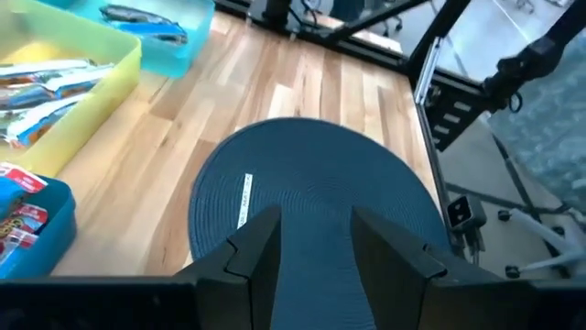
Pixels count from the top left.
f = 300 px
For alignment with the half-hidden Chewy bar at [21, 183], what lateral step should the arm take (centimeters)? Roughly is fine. Roughly 25 cm to the left for the half-hidden Chewy bar at [21, 183].
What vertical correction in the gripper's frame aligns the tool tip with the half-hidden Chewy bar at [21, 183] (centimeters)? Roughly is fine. The up/down offset of the half-hidden Chewy bar at [21, 183] from the tool axis, in the end effector's frame, is 5 cm down.
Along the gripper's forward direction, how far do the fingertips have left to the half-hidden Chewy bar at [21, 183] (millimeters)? Estimated 139 mm.
